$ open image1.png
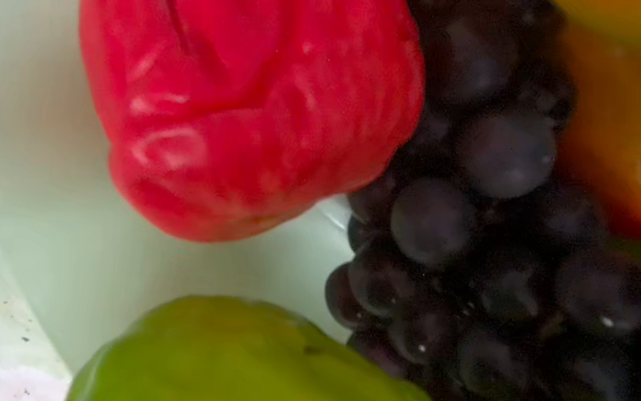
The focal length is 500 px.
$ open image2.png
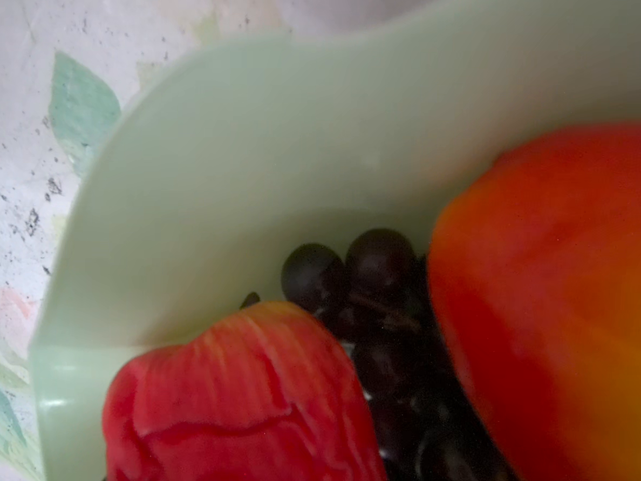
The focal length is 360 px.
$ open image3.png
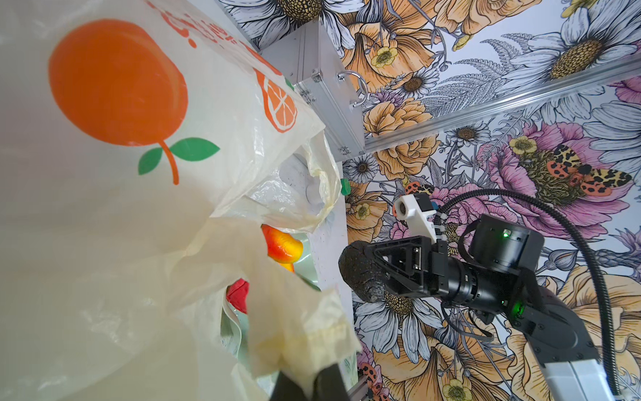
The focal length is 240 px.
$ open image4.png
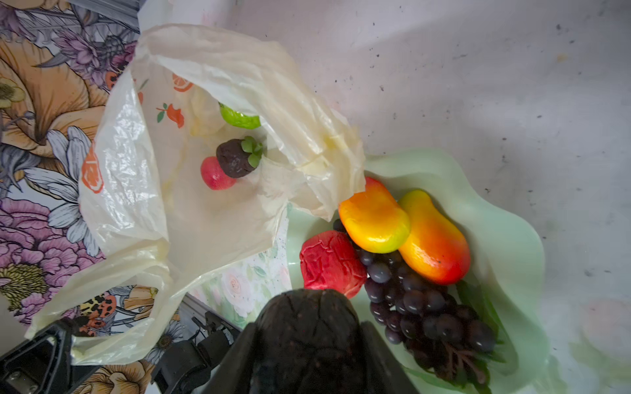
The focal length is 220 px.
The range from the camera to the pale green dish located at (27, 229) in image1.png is 11.0 cm.
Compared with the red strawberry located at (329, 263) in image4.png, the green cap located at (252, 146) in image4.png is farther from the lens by 11.6 cm.
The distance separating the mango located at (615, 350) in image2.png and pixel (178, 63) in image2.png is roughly 11.5 cm.
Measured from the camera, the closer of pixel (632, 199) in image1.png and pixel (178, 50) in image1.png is pixel (178, 50) in image1.png.
